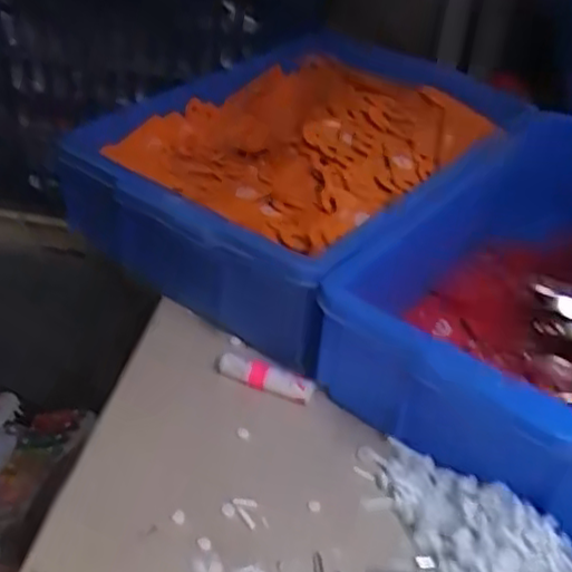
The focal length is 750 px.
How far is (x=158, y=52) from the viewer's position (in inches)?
40.68

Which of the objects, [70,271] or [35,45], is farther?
[70,271]

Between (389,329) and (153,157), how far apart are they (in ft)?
1.06

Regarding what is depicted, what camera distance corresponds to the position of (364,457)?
1.573ft

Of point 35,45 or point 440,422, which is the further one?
point 35,45

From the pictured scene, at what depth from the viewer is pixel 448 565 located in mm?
415

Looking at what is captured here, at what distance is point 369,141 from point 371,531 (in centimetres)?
37.0

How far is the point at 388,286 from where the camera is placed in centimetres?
53.1

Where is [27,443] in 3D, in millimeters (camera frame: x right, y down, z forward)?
(-415, 252, 1204)

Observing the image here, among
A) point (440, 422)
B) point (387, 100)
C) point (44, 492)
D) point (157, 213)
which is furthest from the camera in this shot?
point (44, 492)

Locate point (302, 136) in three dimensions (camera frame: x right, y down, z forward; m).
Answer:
(0.015, -0.134, 0.679)

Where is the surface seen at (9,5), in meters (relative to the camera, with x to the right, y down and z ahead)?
(-0.362, -0.367, 0.984)

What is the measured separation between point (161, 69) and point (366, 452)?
0.73 m

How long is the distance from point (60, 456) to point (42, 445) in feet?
0.20

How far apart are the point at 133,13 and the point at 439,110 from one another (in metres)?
0.50

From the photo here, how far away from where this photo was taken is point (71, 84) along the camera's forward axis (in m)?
1.04

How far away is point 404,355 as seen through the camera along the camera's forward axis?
1.390 feet

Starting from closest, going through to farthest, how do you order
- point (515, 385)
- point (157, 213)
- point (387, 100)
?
1. point (515, 385)
2. point (157, 213)
3. point (387, 100)

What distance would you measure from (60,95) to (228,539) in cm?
80.6

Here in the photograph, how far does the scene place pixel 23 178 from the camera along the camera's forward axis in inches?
46.31

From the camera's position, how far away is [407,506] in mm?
447

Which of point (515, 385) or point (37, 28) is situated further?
point (37, 28)

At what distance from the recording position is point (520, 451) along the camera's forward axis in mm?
412
